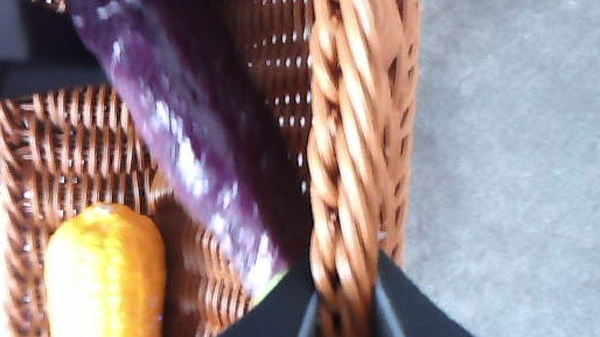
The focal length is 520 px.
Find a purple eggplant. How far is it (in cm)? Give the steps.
Location: (157, 35)
Edges: (138, 132), (246, 68)
Span in the image = sqrt((246 - 138)^2 + (132 - 68)^2) = 126 px
Real span ≈ 4.3 cm
Depth = focal length * real span / span in the image = 520 * 4.3 / 126 = 17.7 cm
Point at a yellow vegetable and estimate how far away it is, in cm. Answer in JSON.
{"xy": [104, 257], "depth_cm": 20.9}
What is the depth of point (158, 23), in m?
0.174
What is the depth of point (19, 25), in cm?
17.8
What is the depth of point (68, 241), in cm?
20.9
